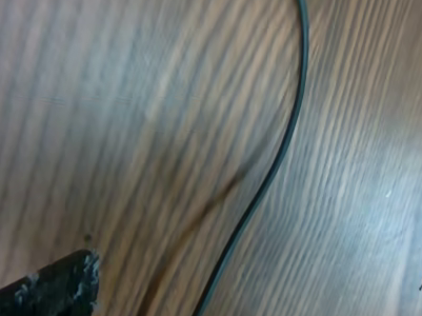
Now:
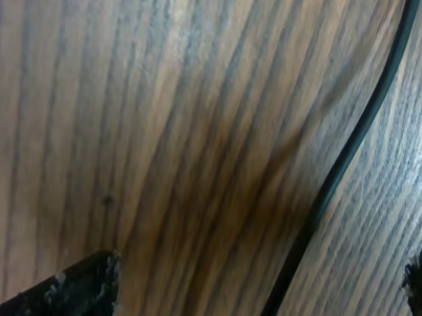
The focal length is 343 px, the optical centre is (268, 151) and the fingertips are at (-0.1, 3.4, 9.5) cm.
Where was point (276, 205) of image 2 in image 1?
[207, 243]
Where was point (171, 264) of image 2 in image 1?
[129, 286]
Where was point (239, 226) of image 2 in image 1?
[181, 257]
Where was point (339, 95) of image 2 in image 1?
[249, 171]
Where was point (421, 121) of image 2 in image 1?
[303, 188]
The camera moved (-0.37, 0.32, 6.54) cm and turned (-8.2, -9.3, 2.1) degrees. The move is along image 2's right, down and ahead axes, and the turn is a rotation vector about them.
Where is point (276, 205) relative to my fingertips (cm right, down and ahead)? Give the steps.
Same point in image 1: (207, 243)
Lens distortion: small
With the camera's turn undone = (207, 243) rotated by (8.2, 9.3, -2.1) degrees = (267, 192)
Parallax in y = 192 - 205 = -13 px
Pixels from centre = 192 - 151 = 41 px
Depth = (focal length * move down - pixels from centre * move ahead) / parallax = (343 * 0.32 - 41 * 6.54) / (-13) = (109.76 - 268.14) / (-13) = -158.38 / (-13) = 12.2 cm
Right of the camera = (x - centre x) * depth / focal length = (276 - 268) * 12.2 / 343 = 0.3 cm
Down from the camera = (y - centre y) * depth / focal length = (205 - 151) * 12.2 / 343 = 1.9 cm
From the fingertips = (right, down, depth) - fingertips = (0.3, 1.9, 12.2) - (-0.1, 3.4, 9.5) = (0.4, -1.5, 2.7) cm
Between the fingers? no
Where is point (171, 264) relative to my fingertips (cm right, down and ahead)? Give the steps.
Same point in image 1: (129, 286)
Lens distortion: small
With the camera's turn undone = (129, 286) rotated by (8.2, 9.3, -2.1) degrees = (199, 230)
Parallax in y = 230 - 264 = -34 px
Pixels from centre = 230 - 151 = 79 px
Depth = (focal length * move down - pixels from centre * move ahead) / parallax = (343 * 0.32 - 79 * 6.54) / (-34) = (109.76 - 516.66) / (-34) = -406.9 / (-34) = 12.0 cm
Right of the camera = (x - centre x) * depth / focal length = (171 - 268) * 12.0 / 343 = -3.4 cm
Down from the camera = (y - centre y) * depth / focal length = (264 - 151) * 12.0 / 343 = 4.0 cm
From the fingertips = (right, down, depth) - fingertips = (-3.4, 4.0, 12.0) - (-0.1, 3.4, 9.5) = (-3.3, 0.6, 2.5) cm
Between the fingers? no
